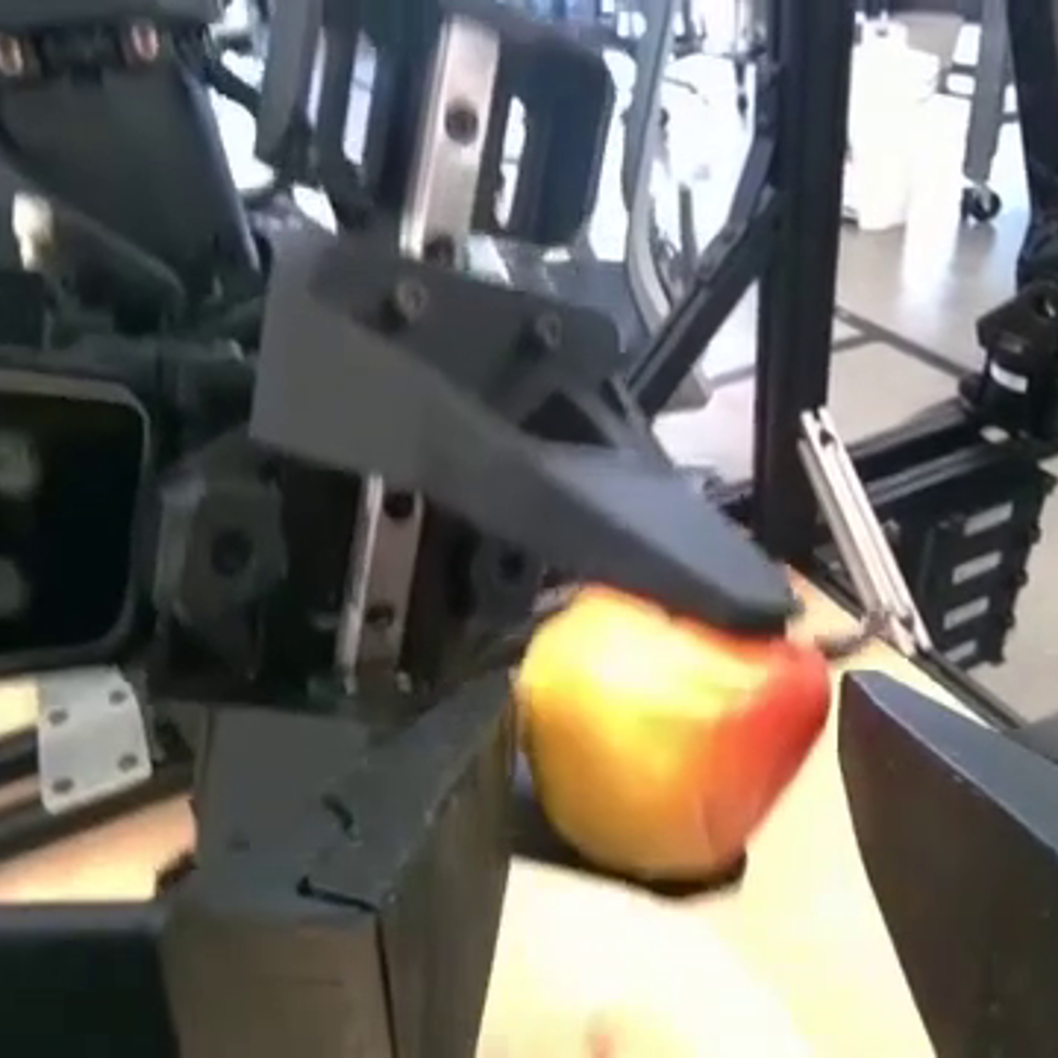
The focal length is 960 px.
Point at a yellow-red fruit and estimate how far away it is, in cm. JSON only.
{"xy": [665, 745], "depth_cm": 8.9}
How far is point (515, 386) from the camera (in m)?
0.15
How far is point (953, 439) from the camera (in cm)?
69.7
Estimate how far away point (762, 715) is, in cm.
9.0
